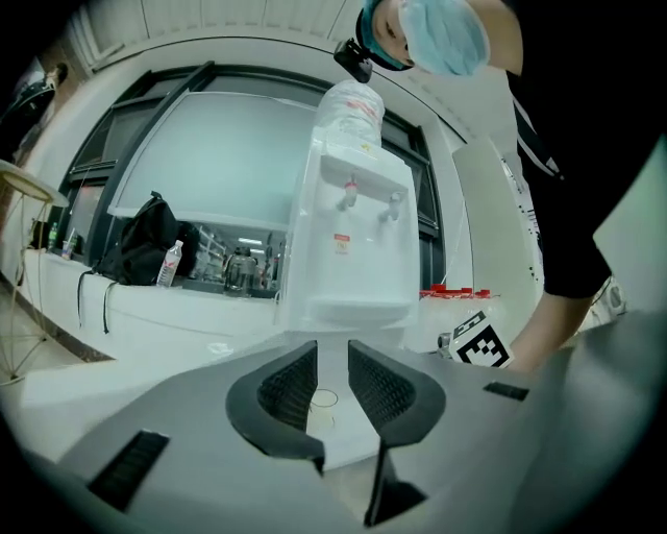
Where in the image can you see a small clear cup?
(324, 405)

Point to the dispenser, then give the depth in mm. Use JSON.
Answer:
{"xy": [353, 250], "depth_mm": 326}

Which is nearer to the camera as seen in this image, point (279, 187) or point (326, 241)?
point (326, 241)

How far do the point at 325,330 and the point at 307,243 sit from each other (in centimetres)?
14.9

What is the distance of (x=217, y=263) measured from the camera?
2.754ft

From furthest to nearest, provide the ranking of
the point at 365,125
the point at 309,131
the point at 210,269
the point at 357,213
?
the point at 309,131 > the point at 210,269 > the point at 365,125 > the point at 357,213

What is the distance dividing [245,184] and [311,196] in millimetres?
890

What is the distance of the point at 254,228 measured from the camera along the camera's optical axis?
0.862m

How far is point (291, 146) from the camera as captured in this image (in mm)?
1008

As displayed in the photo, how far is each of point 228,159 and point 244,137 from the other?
0.237 m

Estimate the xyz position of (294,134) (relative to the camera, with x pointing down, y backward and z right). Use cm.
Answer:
(-105.3, -102.8, -31.0)

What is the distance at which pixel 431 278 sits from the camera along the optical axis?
4.452ft

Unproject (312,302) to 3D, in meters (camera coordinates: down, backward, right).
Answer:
(0.060, -0.246, -0.034)

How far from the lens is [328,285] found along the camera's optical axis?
290mm

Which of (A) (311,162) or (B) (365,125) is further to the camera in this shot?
(B) (365,125)

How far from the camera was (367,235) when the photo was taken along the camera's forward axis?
0.346 meters

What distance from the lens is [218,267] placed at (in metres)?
0.839

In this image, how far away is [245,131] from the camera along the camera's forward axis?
0.892 meters

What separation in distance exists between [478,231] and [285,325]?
152.0 cm
